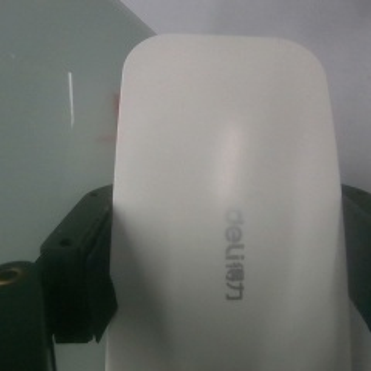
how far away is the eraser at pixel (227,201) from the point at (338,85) 0.139 m
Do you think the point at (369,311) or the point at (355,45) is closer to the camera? the point at (369,311)
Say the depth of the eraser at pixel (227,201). 0.079 m
